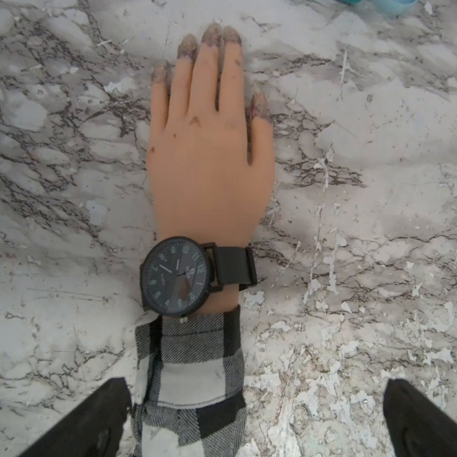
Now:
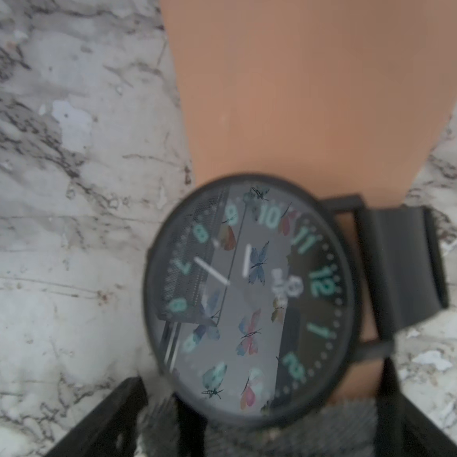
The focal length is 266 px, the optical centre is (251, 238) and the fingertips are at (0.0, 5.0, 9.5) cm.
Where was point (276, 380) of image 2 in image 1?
[186, 302]
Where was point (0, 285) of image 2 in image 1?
[46, 295]
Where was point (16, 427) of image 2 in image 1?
[45, 380]
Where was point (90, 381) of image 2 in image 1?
[94, 349]
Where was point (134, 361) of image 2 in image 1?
[121, 335]
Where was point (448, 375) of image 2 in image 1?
[289, 334]
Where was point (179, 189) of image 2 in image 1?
[150, 242]
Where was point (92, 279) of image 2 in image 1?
[100, 290]
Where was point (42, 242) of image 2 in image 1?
[74, 271]
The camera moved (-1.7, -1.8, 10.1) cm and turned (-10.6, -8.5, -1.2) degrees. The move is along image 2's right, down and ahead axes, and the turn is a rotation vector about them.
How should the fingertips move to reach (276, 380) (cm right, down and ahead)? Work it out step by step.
In image 1: (186, 302)
Lens distortion: small
Corrected for the turn = (186, 302) rotated by (10.6, 8.5, 1.2) degrees = (227, 250)
Parallax in y = 250 - 380 = -130 px
Pixels from centre = 250 - 238 = 12 px
Depth = (focal length * move down - pixels from centre * move ahead) / parallax = (266 * (-1.8) - 12 * 10.1) / (-130) = (-478.8 - 121.2) / (-130) = -600 / (-130) = 4.6 cm
Right of the camera ~ 0.4 cm
Down from the camera ~ 2.3 cm
Offset = (right, down, depth) - fingertips = (0.4, 2.3, 4.6) - (0.0, 5.0, 9.5) = (0.4, -2.7, -4.9) cm
Is that point where the fingertips would close? no
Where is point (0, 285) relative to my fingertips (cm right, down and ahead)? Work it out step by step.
In image 1: (46, 295)
Lens distortion: small
Corrected for the turn = (46, 295) rotated by (10.6, 8.5, 1.2) degrees = (105, 239)
Parallax in x = 105 - 0 = 105 px
Pixels from centre = 105 - 251 = -146 px
Depth = (focal length * move right - pixels from centre * move ahead) / parallax = (266 * (-1.7) - (-146) * 10.1) / 105 = (-452.2 - (-1474.6)) / 105 = 1022.4 / 105 = 9.7 cm
Right of the camera = (x - centre x) * depth / focal length = (0 - 251) * 9.7 / 266 = -9.2 cm
Down from the camera = (y - centre y) * depth / focal length = (285 - 238) * 9.7 / 266 = 1.7 cm
Offset = (right, down, depth) - fingertips = (-9.2, 1.7, 9.7) - (0.0, 5.0, 9.5) = (-9.2, -3.3, 0.2) cm
Is that point where the fingertips would close? no
